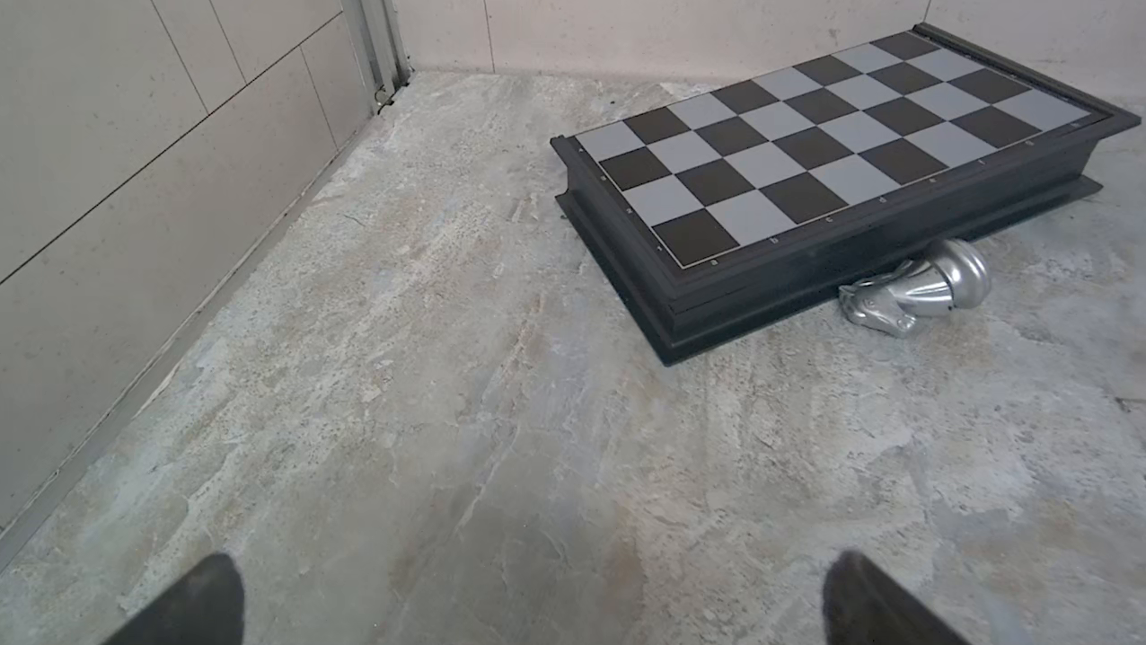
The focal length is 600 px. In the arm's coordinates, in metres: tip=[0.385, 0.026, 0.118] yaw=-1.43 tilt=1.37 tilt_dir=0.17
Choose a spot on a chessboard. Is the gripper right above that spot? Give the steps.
Chessboard: pixel (742, 175)
Where the gripper would land: below the image
Gap right in the image: about 0.096 m
Gap up in the image: about 0.197 m
Image right, in the arm's axes = (cos(yaw), sin(yaw)) = (cos(-1.43), sin(-1.43)) = (0.140, -0.990)
Image up, in the arm's axes = (-sin(yaw), cos(yaw)) = (0.990, 0.140)
Move = gap right * image right + gap up * image up = 0.096 * (0.140, -0.990) + 0.197 * (0.990, 0.140) = (0.208, -0.067) m
Target = tip + move = (0.385, 0.026) + (0.208, -0.067) = (0.593, -0.041) m
Distance to move = sqrt(0.208^2 + (-0.067)^2) = 0.219 m
Lined up (within 0.02 m)? 0.219 >= 0.02, so no
